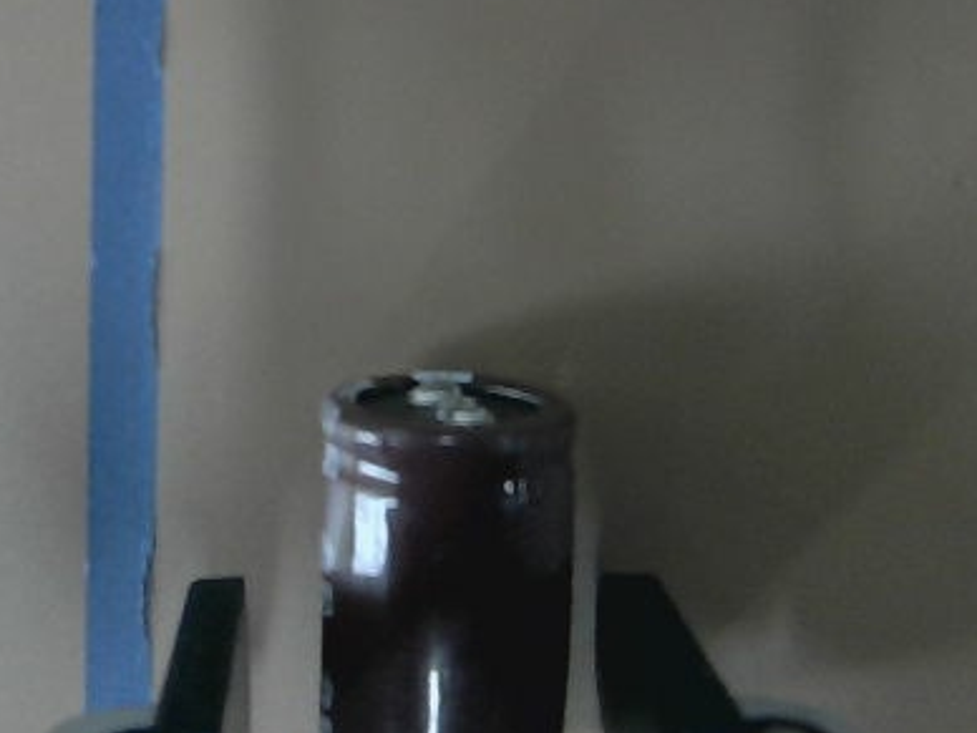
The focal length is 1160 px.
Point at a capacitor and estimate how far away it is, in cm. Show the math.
Pixel: (449, 467)
Edges: (324, 597), (571, 599)
Size in the image = √((571 − 324)² + (599 − 597)²) = 247 px
True size ≈ 2.8 cm
Depth = focal length × true size / size in the image = 1160 × 2.8 / 247 = 13.1 cm
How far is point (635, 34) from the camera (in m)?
0.148
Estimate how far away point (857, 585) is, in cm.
15.1
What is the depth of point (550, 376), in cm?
15.4
